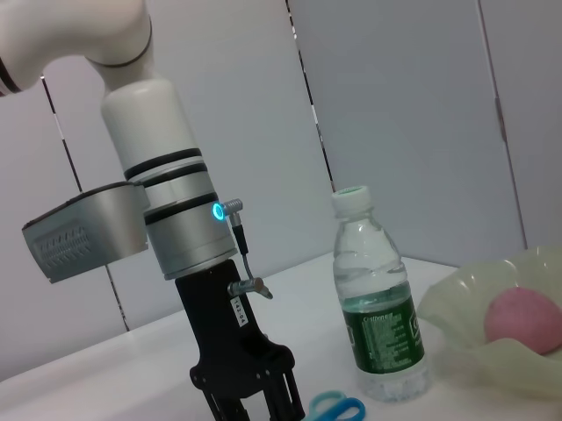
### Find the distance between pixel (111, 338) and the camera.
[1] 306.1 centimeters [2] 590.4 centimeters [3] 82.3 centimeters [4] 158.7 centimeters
3

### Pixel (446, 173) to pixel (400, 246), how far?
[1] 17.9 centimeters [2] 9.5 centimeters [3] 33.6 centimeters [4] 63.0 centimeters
1

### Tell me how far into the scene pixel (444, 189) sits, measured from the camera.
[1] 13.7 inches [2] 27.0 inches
2

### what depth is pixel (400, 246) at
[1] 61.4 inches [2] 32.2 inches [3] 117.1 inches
2

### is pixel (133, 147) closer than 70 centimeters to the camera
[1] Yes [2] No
1

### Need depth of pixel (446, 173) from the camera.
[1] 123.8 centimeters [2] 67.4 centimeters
2

